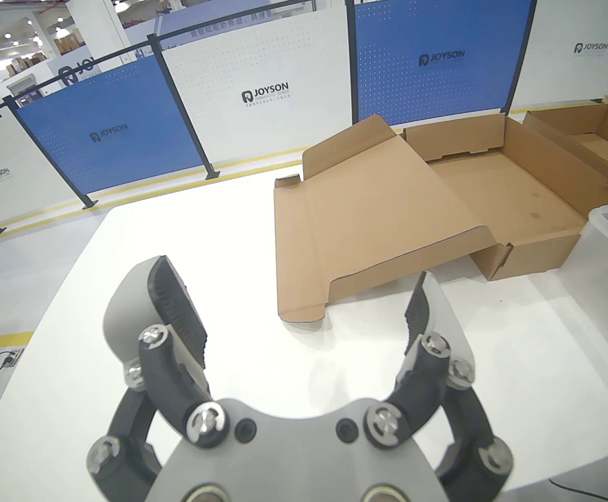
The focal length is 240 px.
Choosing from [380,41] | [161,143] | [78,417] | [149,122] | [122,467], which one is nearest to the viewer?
[122,467]

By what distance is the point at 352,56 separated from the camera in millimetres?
1951

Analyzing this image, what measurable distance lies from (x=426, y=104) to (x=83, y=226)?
11.596ft

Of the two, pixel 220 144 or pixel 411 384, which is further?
pixel 220 144

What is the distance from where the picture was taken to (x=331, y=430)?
5.7cm

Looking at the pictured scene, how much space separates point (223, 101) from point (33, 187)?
7.973 feet

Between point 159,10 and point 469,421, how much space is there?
133.02 inches

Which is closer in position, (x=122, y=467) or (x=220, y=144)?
(x=122, y=467)

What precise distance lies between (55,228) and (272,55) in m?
2.762

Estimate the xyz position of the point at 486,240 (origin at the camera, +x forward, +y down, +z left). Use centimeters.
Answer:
(24.9, -1.2, -18.9)

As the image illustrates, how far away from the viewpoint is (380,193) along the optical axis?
39.0 centimetres

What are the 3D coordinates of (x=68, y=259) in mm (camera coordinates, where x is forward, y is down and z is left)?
(1937, 66, 2046)

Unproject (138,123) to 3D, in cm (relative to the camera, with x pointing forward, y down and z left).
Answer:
(211.8, -116.0, 150.0)

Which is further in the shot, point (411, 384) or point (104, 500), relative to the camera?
point (104, 500)

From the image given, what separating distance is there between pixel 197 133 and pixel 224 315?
243.4 centimetres

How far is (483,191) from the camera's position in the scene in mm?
419

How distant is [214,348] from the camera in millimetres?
298

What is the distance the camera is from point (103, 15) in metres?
1.979

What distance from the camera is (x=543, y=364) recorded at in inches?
9.06

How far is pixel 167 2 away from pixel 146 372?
3.337 m

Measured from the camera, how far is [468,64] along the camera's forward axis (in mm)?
2024

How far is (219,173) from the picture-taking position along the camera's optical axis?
97.03 inches

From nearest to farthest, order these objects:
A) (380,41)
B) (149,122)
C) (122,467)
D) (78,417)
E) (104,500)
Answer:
(122,467) < (104,500) < (78,417) < (380,41) < (149,122)
